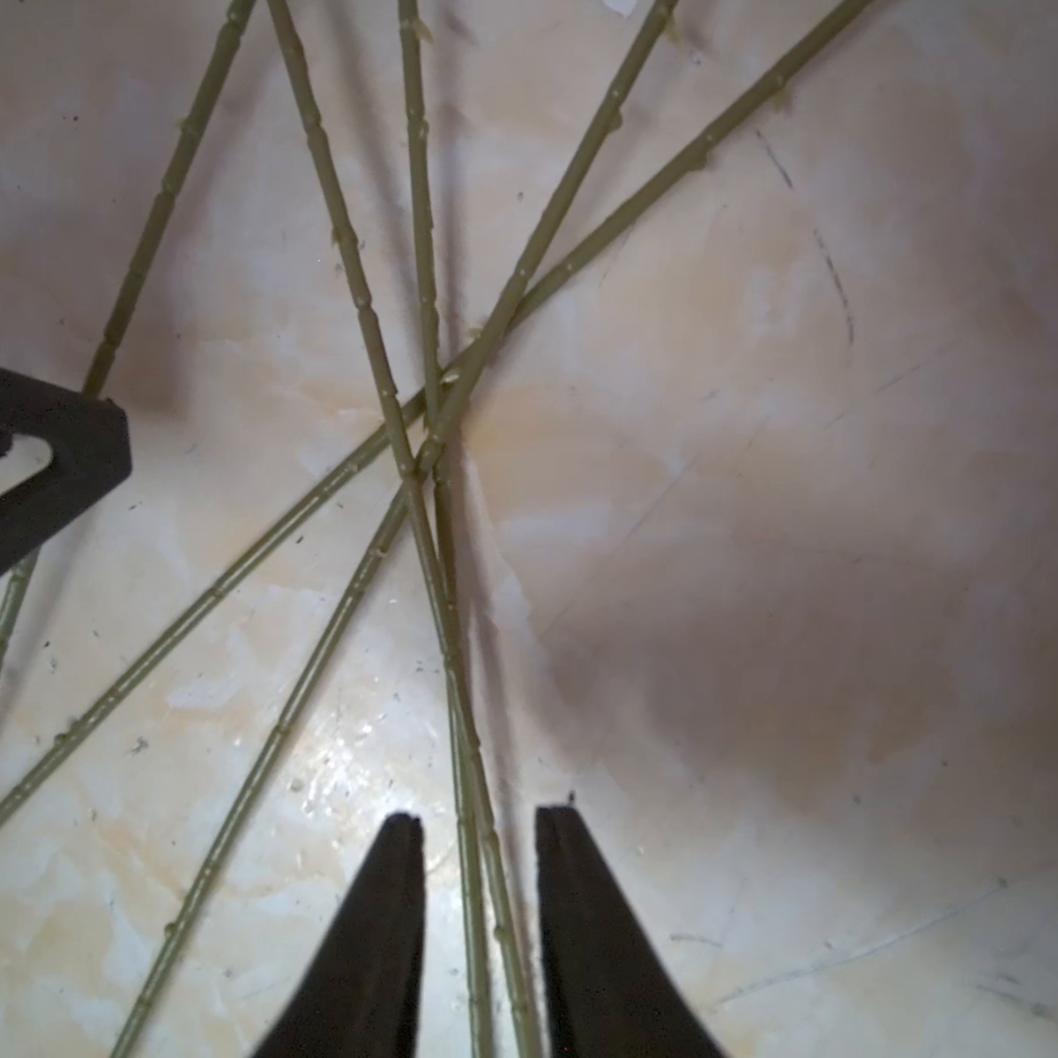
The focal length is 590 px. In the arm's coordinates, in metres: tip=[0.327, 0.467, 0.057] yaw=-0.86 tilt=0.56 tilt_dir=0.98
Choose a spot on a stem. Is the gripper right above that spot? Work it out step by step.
Stem: at (266, 762)
Spot straight below the gripper: (507, 774)
Gap right in the picture ≈ -0.059 m
Gap up in the picture ≈ -0.001 m
Picture right, in the arm's axes = (cos(yaw), sin(yaw)) = (cos(-0.86), sin(-0.86)) = (0.652, -0.758)
Picture up, in the arm's axes = (-sin(yaw), cos(yaw)) = (0.758, 0.652)
Move = gap right × picture right + gap up × picture up = -0.059 × (0.652, -0.758) + (-0.001) × (0.758, 0.652) = (-0.039, 0.044) m
Target = tip + move = (0.327, 0.467) + (-0.039, 0.044) = (0.288, 0.511) m
Length of the move = √((-0.039)² + 0.044²) = 0.059 m
Lined up (within 0.02 m)? 0.059 ≥ 0.02, so no
